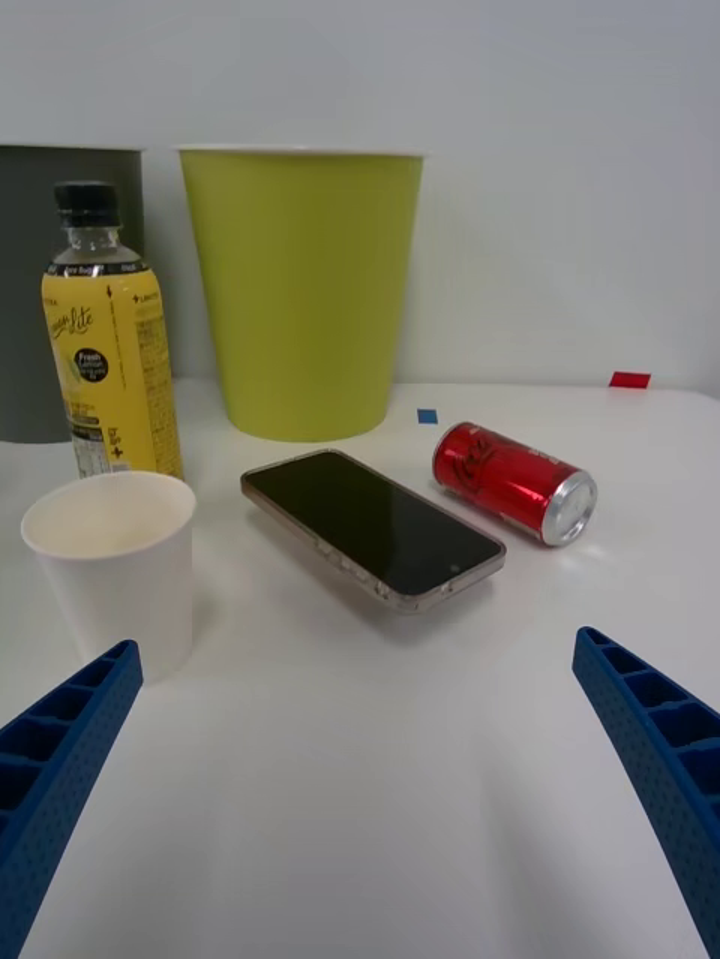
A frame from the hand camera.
Query: To set a cup at the far left of the pair in the image, next to which object should it go, the dark phone or the yellow bottle at x=110, y=355?
Result: the yellow bottle
Query: Counting pixel columns from the left edge, does the white paper cup come before the middle column?
Result: yes
Query: Drag the yellow bottle at x=110, y=355 horizontally toward the nearest side edge of the frame. Which of its sides is at the back, right or left?
Result: right
Query: Compared with the left side of the image, does the right side show less or more of the white paper cup?
Result: less
